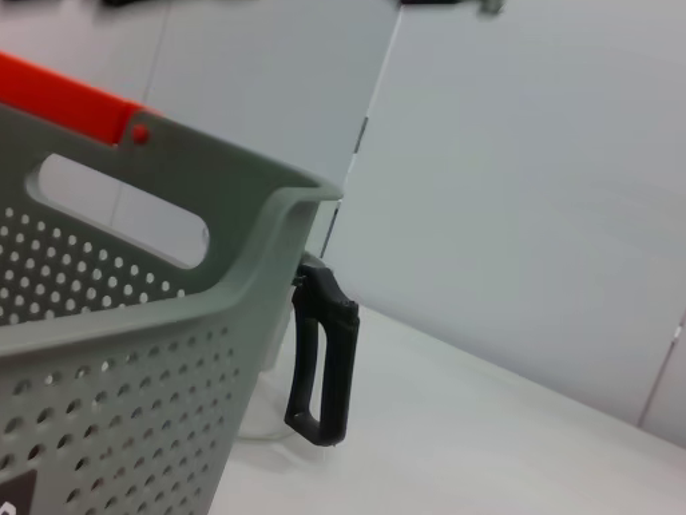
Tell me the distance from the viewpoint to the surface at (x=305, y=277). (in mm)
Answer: 491 millimetres
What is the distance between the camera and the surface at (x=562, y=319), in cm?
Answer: 84.0 centimetres
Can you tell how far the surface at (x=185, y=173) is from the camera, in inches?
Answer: 14.7 inches
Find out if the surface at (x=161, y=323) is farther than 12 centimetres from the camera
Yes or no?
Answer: yes
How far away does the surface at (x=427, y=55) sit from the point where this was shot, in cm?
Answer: 86.4 centimetres
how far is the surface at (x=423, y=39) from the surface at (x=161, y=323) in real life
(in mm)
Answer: 699 millimetres
